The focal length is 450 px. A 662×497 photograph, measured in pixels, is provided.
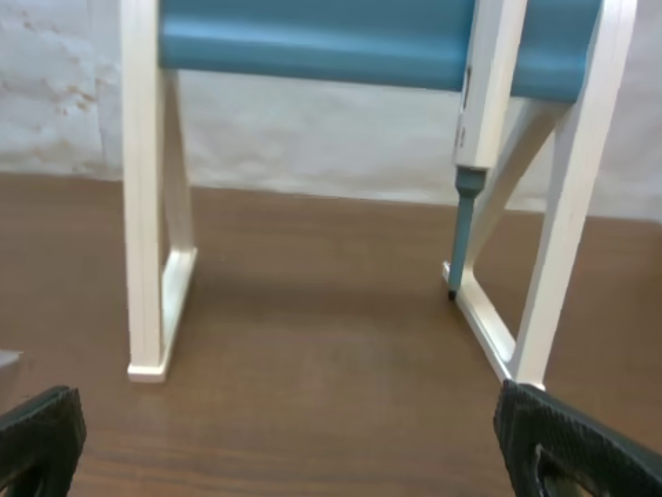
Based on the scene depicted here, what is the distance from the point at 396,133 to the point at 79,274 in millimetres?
415

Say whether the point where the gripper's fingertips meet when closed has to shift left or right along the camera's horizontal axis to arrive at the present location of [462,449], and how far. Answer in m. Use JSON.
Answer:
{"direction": "right", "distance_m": 0.098}

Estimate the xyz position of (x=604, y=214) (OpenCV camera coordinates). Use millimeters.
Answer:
(396, -49, 690)

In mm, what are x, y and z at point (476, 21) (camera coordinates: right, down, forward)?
(83, -131, 269)

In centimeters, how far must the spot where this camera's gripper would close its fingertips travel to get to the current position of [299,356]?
27.2

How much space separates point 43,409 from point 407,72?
0.263 metres

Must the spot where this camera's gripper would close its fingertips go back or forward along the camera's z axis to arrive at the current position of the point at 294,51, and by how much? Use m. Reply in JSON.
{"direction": "forward", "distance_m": 0.167}

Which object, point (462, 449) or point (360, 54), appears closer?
point (360, 54)

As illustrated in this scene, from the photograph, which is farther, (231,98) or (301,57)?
(231,98)

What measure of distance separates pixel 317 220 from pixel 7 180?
16.08 inches

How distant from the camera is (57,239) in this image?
0.455 m

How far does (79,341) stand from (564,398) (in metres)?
0.386

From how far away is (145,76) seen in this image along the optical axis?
0.254m

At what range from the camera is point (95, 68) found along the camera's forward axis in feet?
1.718

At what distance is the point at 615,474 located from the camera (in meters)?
0.070

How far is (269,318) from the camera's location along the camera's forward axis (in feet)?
1.311

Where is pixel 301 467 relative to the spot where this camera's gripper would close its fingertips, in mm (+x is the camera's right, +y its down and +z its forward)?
(-11, 108, 185)

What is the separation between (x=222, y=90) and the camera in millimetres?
553

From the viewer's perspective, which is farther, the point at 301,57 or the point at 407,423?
the point at 407,423

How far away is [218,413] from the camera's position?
30.8 centimetres

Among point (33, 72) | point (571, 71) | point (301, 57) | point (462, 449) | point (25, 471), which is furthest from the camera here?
point (33, 72)

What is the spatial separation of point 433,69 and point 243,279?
0.260 m

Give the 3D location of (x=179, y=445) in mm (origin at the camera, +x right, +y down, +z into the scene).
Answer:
(-98, 127, 282)

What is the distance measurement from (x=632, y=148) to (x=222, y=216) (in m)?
0.557

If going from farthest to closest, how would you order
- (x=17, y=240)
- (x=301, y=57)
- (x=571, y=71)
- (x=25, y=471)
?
1. (x=17, y=240)
2. (x=571, y=71)
3. (x=301, y=57)
4. (x=25, y=471)

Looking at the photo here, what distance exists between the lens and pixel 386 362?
374 millimetres

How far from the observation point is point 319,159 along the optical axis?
0.609 meters
